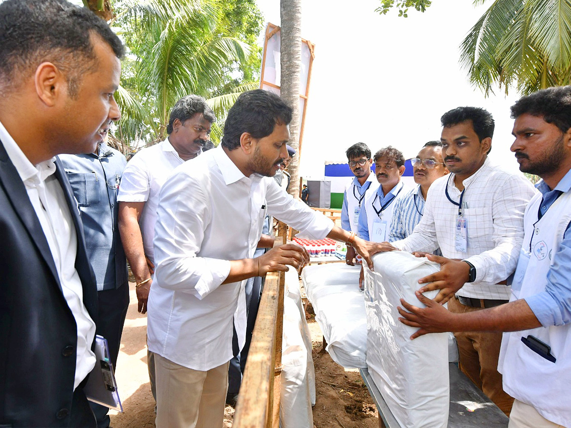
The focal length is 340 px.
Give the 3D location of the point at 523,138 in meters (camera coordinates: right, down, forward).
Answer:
(1.27, -0.40, 1.79)

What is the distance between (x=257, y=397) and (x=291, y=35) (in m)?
4.45

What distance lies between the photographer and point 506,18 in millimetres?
10734

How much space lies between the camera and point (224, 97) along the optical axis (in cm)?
1538

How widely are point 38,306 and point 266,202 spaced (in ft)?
4.89

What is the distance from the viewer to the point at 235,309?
6.33ft

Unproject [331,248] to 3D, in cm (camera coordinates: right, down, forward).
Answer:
(80, 60, 587)

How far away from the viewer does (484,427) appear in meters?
1.67

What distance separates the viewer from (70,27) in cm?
92

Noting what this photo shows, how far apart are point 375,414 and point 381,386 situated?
1403mm

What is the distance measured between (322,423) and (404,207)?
87.2 inches

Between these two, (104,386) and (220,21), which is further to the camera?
(220,21)

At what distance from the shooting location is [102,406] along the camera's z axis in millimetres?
2373

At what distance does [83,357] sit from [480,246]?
7.38 feet

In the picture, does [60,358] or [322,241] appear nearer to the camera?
[60,358]

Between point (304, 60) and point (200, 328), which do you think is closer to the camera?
point (200, 328)

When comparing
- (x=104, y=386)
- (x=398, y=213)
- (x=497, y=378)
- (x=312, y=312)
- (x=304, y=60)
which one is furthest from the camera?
(x=312, y=312)

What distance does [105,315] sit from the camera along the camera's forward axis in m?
2.39

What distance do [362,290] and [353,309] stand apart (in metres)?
0.62

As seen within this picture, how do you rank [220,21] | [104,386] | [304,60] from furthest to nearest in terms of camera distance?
[220,21] → [304,60] → [104,386]

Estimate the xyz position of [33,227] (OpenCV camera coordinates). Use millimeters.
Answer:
(-632, 34, 841)

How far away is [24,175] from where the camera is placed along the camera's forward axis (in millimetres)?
904

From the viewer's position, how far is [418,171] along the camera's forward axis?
3.61 metres
